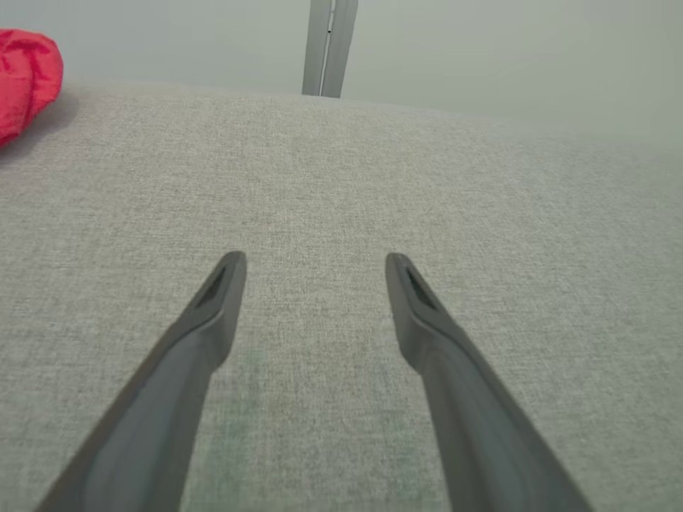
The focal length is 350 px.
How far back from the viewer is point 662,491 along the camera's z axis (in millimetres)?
132

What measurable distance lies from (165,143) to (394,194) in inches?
6.02

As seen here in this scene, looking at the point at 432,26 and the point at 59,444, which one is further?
the point at 432,26

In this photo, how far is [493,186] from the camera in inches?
9.80

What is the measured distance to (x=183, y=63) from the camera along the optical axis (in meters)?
0.556

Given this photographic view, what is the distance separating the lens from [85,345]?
4.71 inches

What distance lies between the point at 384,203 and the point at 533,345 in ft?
0.344

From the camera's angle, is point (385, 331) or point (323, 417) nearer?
point (323, 417)

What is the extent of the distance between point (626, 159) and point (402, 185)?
263 mm

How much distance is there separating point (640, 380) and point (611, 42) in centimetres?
74.0

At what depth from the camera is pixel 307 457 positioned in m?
0.114

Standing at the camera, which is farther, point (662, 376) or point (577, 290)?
point (577, 290)

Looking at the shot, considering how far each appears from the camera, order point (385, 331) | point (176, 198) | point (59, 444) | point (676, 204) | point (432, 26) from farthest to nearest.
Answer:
point (432, 26) > point (676, 204) > point (176, 198) > point (385, 331) > point (59, 444)

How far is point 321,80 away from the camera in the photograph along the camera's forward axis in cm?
61.8

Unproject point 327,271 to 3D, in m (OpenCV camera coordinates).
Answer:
(-0.007, 0.007, 0.166)

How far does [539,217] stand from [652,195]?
0.455 feet

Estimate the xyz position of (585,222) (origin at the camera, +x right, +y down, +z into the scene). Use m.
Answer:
(0.158, -0.022, 0.237)

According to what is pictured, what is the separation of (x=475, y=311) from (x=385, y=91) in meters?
0.588

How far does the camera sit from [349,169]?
0.231 meters

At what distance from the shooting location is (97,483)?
0.049m

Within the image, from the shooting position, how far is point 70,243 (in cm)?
14.7

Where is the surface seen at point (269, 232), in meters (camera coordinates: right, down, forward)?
(-0.037, -0.013, 0.176)

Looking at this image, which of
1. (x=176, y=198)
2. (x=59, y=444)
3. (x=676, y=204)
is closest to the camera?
(x=59, y=444)
